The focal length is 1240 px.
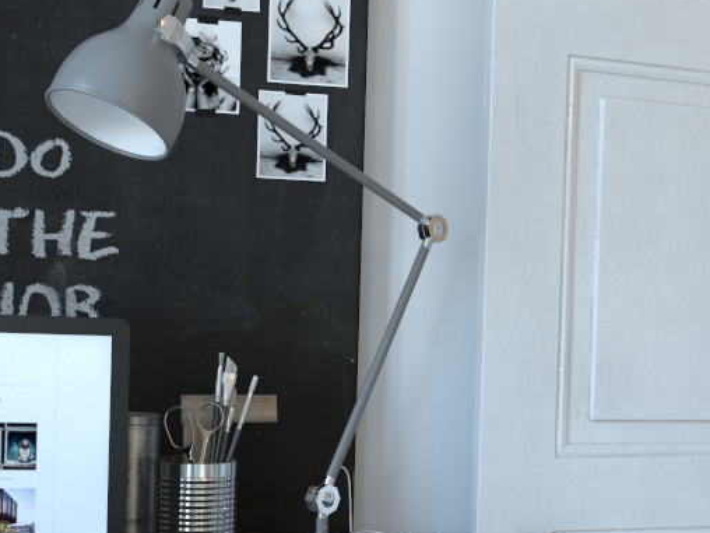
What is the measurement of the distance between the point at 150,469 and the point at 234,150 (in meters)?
0.50

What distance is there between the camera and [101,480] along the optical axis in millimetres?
1549

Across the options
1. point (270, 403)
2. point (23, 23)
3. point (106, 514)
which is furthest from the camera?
point (23, 23)

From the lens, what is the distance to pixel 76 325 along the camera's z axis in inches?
61.1

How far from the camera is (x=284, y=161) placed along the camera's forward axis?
1.91 m

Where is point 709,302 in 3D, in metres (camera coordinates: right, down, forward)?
(0.56, 0.06, 1.91)

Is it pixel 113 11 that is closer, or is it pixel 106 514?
pixel 106 514

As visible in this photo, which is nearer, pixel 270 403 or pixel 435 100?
pixel 270 403

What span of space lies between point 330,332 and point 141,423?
0.34m

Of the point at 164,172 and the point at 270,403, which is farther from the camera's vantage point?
the point at 164,172

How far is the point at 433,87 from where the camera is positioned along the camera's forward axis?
2.00m

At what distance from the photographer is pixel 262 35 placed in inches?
75.6

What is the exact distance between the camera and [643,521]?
1869 millimetres

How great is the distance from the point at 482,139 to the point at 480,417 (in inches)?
16.3

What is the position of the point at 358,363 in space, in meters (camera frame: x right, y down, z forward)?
(0.01, 0.15, 1.97)

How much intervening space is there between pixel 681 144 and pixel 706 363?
13.5 inches

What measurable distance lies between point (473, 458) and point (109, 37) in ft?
2.62

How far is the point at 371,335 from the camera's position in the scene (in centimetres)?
198

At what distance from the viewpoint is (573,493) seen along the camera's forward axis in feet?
6.04

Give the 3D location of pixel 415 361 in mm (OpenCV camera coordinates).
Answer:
(97, 152, 1980)

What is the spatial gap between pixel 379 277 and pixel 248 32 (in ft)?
1.38

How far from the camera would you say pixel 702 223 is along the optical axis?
1912 millimetres

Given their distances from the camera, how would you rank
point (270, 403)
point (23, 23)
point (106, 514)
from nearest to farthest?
1. point (106, 514)
2. point (270, 403)
3. point (23, 23)
